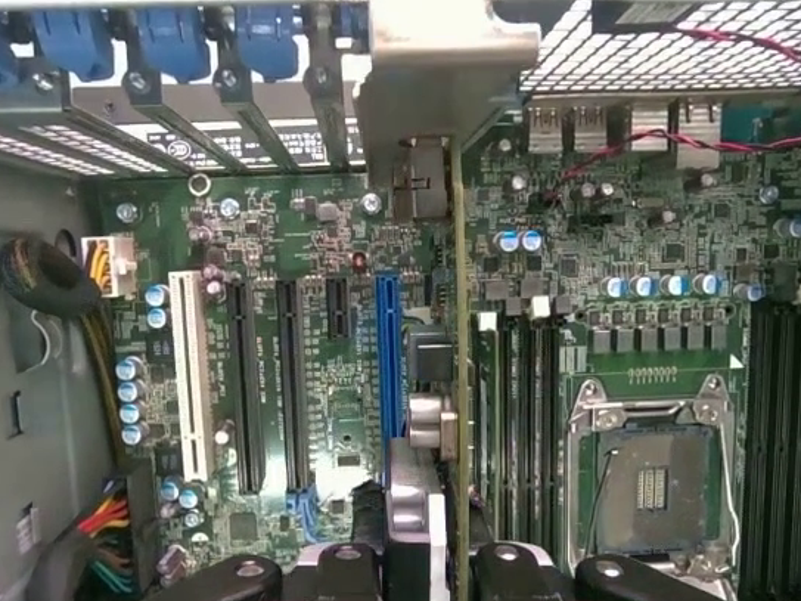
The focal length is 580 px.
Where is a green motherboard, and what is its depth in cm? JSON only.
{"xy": [313, 245], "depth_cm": 24.1}
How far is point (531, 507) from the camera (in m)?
0.255
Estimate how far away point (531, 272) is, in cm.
24.6
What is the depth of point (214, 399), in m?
0.245
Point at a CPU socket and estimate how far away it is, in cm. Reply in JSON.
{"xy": [651, 483], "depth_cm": 25.7}
